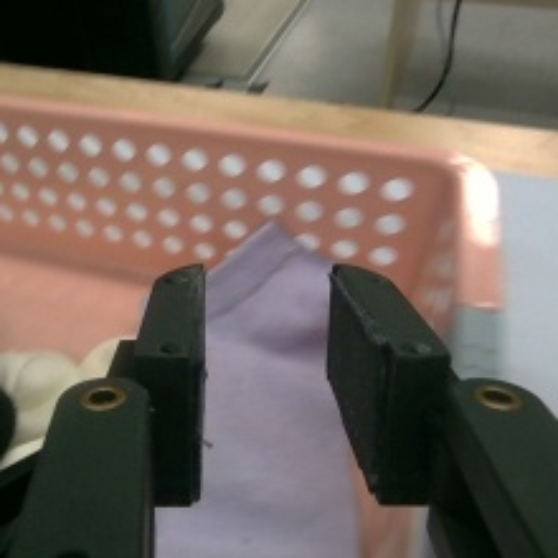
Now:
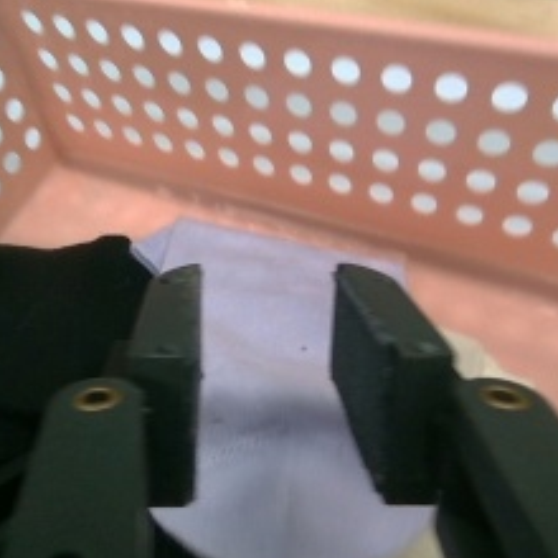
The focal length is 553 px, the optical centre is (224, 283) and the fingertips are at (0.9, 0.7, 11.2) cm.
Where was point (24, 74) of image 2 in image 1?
out of view
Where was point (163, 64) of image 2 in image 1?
[5, 150]
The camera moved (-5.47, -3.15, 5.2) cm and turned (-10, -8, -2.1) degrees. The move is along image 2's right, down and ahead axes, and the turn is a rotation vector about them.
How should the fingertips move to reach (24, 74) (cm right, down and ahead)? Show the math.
Same point in image 1: out of view, so can't triangulate
Depth by eye ≈ 22.1 cm
Right of the camera = (x − centre x) × depth / focal length = (24 − 224) × 22.1 / 553 = -8.0 cm
Down from the camera = (y − centre y) × depth / focal length = (74 − 283) × 22.1 / 553 = -8.4 cm
Offset = (right, down, depth) − fingertips = (-8.0, -8.4, 22.1) − (0.9, 0.7, 11.2) = (-8.9, -9.1, 10.9) cm
Between the fingers? no
